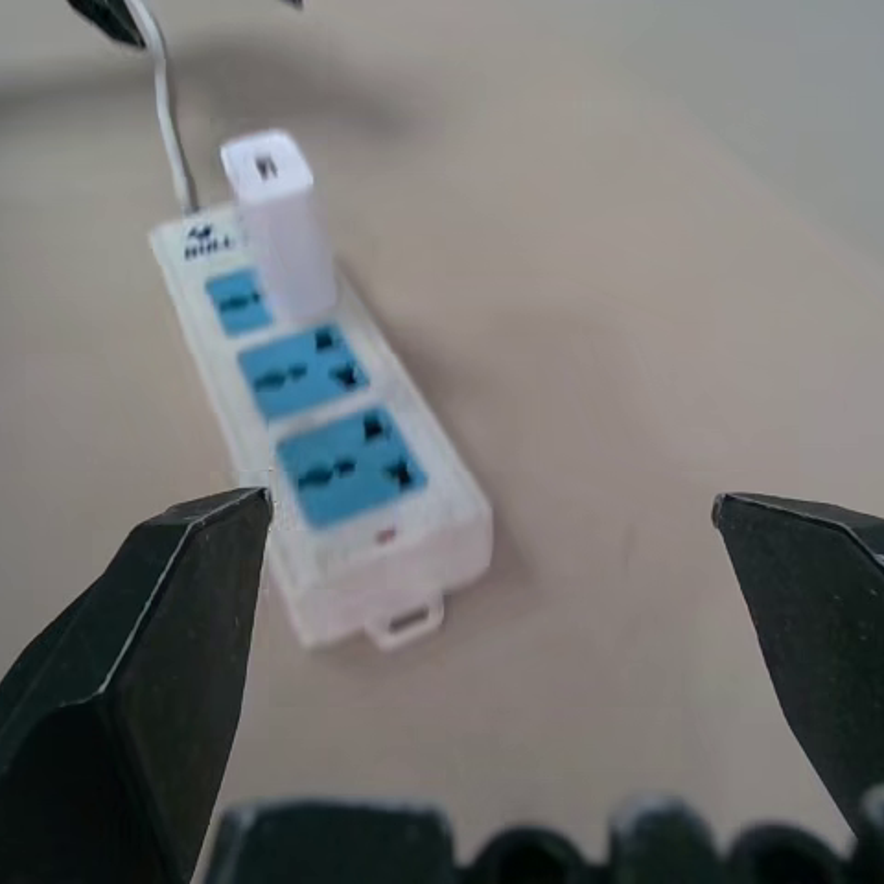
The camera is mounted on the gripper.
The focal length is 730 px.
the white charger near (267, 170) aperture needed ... 2.2 cm
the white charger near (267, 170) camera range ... 20.5 cm
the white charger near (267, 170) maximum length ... 5.6 cm
